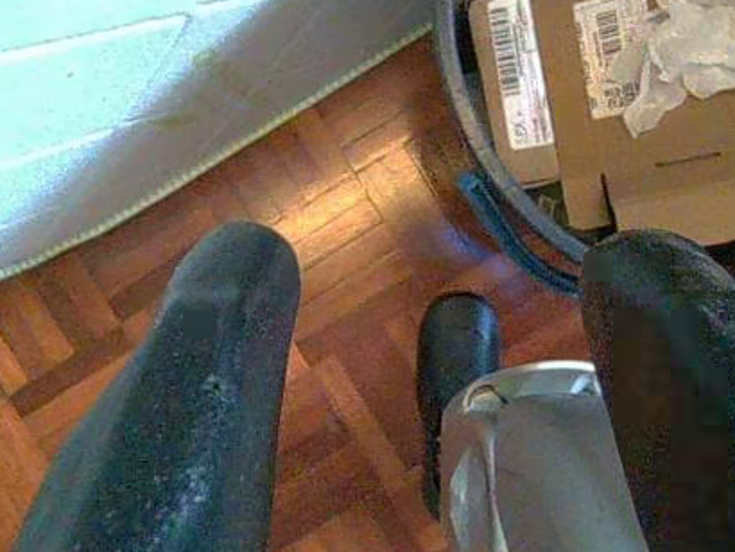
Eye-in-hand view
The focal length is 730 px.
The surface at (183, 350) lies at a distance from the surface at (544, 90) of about 0.411 metres.
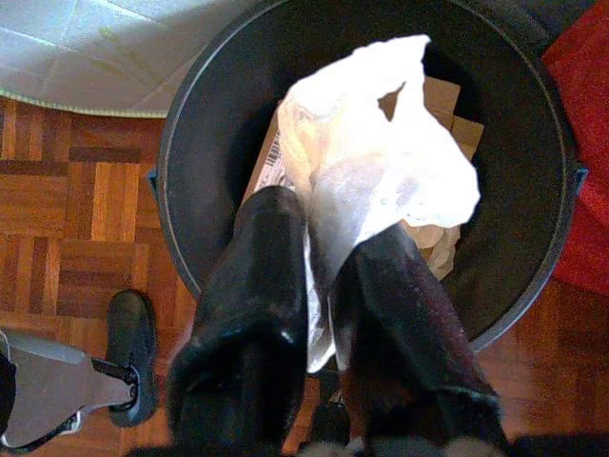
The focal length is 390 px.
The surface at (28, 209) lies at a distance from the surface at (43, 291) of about 0.138 metres.
